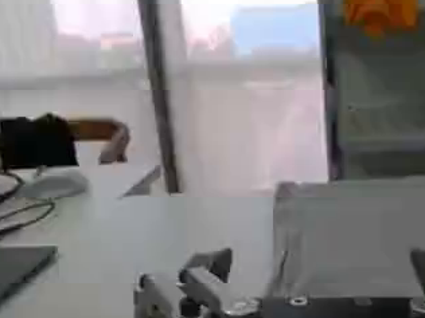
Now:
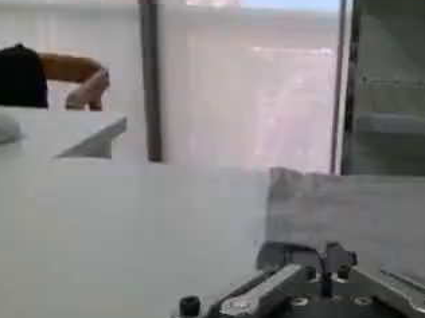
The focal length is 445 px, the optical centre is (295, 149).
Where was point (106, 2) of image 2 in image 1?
[116, 66]
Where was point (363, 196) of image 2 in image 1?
[338, 199]
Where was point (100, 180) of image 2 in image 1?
[157, 209]
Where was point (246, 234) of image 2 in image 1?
[261, 229]
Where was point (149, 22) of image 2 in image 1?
[158, 79]
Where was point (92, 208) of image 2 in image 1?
[158, 226]
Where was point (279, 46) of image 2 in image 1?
[272, 87]
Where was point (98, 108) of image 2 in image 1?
[124, 158]
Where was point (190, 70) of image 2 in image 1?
[197, 117]
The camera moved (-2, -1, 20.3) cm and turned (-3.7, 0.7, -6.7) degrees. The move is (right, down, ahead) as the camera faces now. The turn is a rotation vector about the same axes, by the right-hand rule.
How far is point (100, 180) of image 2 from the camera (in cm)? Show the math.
Same point in image 1: (157, 209)
Lens distortion: small
With the camera's turn undone = (157, 209) rotated by (3.7, -0.7, 6.7) degrees = (147, 163)
Shift in x = 147 − 100 = 47 px
Pixels from centre = 147 − 295 = -148 px
Depth = (focal length × move right − pixels from centre × move ahead) ÷ shift = (445 × (-2) − (-148) × 20.3) ÷ 47 = (-890 − (-3004.4)) ÷ 47 = 2114.4 ÷ 47 = 45.0 cm
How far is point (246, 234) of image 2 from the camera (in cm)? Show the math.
Same point in image 1: (261, 229)
Lens distortion: small
With the camera's turn undone = (261, 229) rotated by (3.7, -0.7, 6.7) degrees = (249, 195)
Shift in y = 195 − 234 = -39 px
Pixels from centre = 195 − 149 = 46 px
Depth = (focal length × move down − pixels from centre × move ahead) ÷ shift = (445 × (-1) − 46 × 20.3) ÷ (-39) = (-445 − 933.8) ÷ (-39) = -1378.8 ÷ (-39) = 35.4 cm
